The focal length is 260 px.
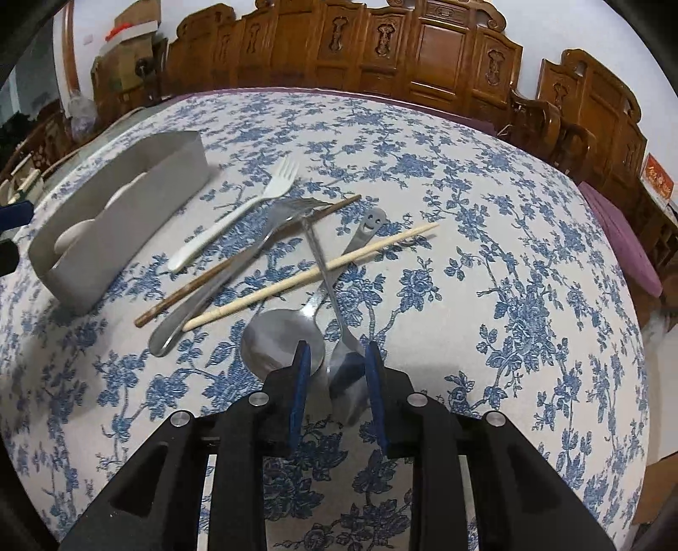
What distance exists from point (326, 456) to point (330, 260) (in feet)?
0.405

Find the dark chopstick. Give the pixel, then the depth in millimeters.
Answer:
(206, 277), 163 millimeters

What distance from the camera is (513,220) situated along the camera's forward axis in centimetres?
22.8

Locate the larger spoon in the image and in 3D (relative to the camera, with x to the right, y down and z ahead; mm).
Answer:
(281,338), at (-30, 28, 137)

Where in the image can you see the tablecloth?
[508,254]

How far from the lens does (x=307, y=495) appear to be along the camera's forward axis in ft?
0.310

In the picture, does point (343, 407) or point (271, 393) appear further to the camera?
point (343, 407)

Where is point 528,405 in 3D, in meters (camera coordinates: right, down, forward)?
(0.121, 0.076, 0.120)

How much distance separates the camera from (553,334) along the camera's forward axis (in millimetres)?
150

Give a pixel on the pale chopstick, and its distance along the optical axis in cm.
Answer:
(313, 271), 16.6 cm

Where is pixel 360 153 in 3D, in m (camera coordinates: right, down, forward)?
(0.027, -0.157, 0.281)

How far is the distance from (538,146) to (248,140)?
63.6cm

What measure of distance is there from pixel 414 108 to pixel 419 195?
840 millimetres

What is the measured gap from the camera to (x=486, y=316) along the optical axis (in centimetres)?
15.8

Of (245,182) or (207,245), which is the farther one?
(245,182)

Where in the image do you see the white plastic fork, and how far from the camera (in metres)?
(231, 218), 0.192 metres

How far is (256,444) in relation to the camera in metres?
0.061

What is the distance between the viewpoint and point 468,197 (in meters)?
0.243

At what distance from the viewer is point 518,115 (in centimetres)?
57.8

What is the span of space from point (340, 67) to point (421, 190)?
1.092 m

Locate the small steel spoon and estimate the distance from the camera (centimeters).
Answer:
(345,372), 13.2 centimeters

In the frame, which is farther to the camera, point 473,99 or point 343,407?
point 473,99

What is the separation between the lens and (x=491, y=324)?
0.506 feet
